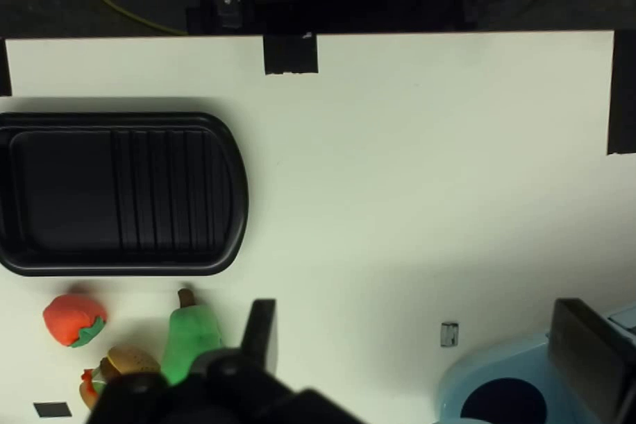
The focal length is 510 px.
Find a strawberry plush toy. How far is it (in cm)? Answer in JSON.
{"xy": [73, 320], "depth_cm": 48.5}
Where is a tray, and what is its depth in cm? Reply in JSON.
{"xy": [110, 270], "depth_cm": 48.8}
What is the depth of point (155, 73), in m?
0.474
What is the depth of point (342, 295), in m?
0.526
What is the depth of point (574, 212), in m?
0.504
